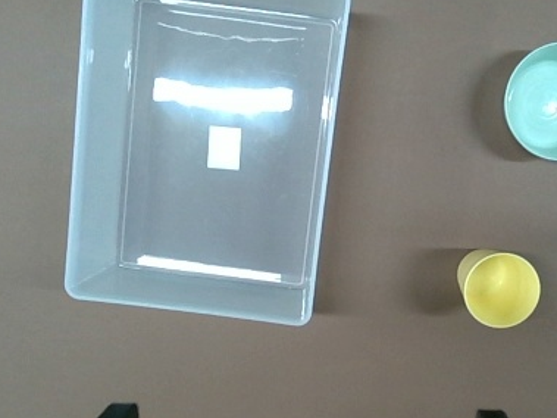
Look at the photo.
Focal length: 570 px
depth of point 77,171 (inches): 22
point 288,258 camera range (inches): 26
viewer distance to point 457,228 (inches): 25
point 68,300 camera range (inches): 27
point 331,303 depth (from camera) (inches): 26
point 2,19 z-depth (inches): 26
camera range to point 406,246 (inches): 25
